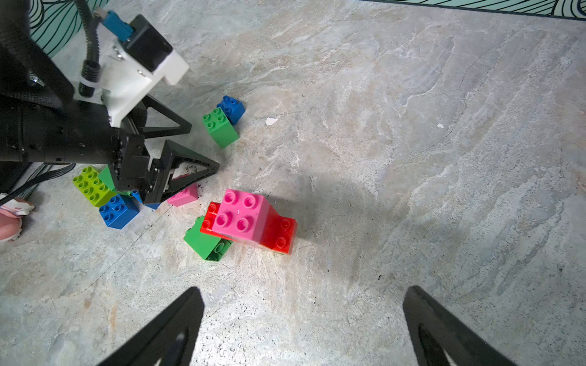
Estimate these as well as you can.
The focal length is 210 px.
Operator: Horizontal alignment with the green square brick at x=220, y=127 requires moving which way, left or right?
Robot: left
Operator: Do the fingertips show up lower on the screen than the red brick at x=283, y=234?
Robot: yes
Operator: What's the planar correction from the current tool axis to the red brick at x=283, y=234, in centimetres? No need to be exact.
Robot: 2 left, 5 down
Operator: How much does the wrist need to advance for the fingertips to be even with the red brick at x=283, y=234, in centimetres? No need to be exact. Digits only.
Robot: 10
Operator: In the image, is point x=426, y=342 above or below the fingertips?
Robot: below
